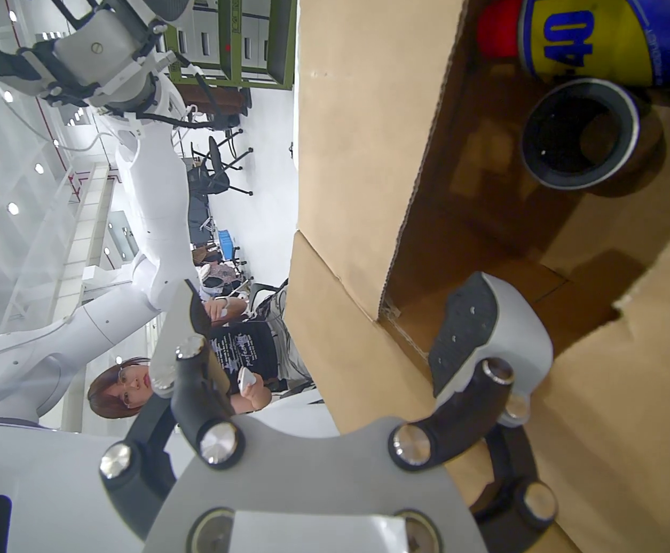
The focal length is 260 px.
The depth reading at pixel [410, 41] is 7.7 cm.
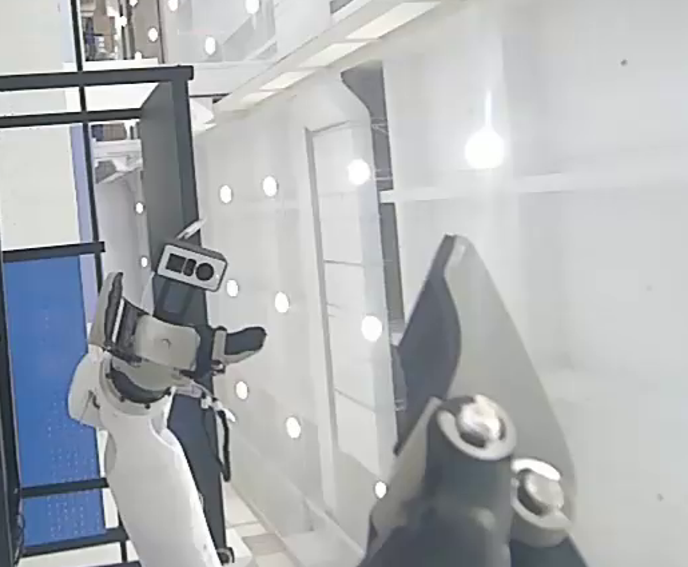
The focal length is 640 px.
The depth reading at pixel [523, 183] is 522.2 cm.
